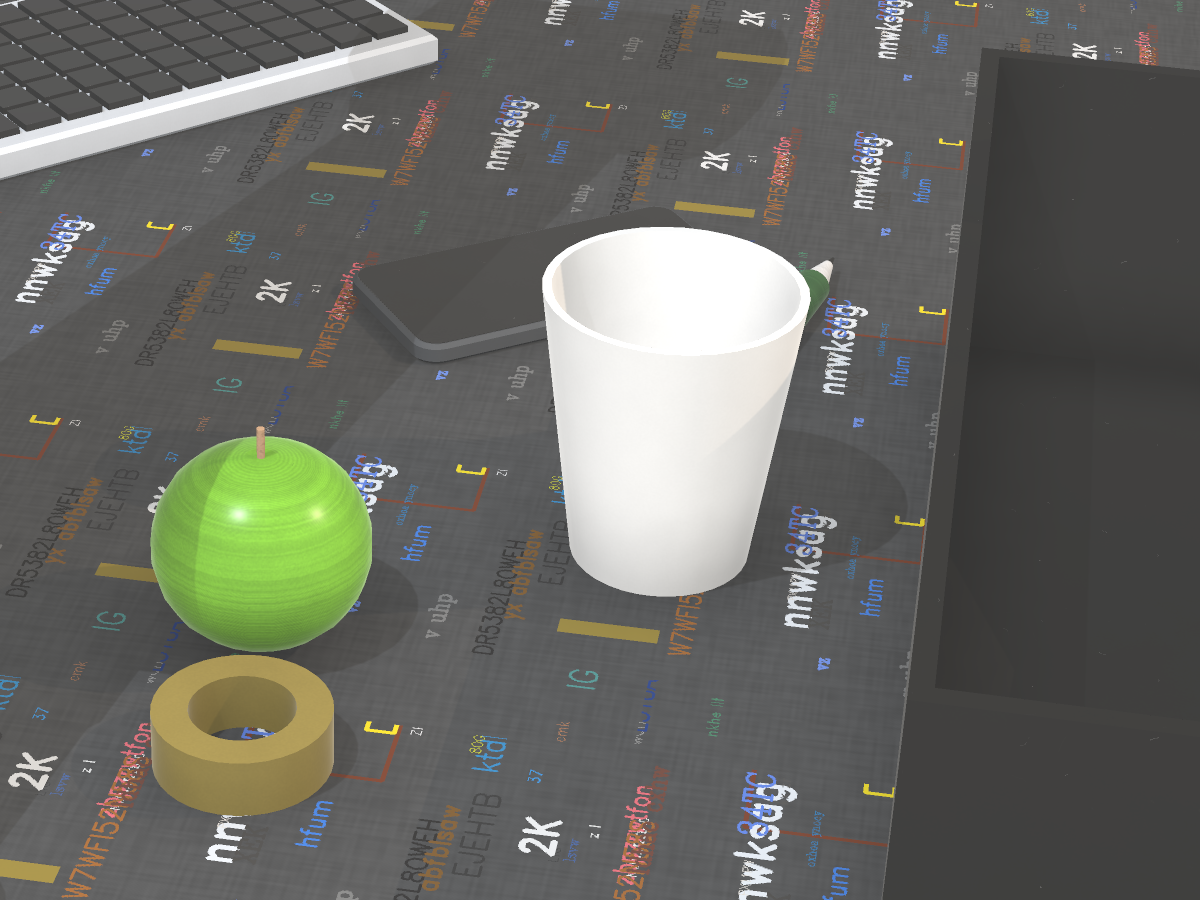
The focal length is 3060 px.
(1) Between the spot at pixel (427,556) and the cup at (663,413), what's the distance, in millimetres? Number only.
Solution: 108
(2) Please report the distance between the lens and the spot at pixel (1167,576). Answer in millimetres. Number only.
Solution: 1012
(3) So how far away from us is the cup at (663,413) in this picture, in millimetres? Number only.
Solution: 946
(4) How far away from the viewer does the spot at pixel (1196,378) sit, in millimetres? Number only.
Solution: 1126
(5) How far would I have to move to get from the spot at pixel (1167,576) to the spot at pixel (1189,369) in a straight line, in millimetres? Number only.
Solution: 142
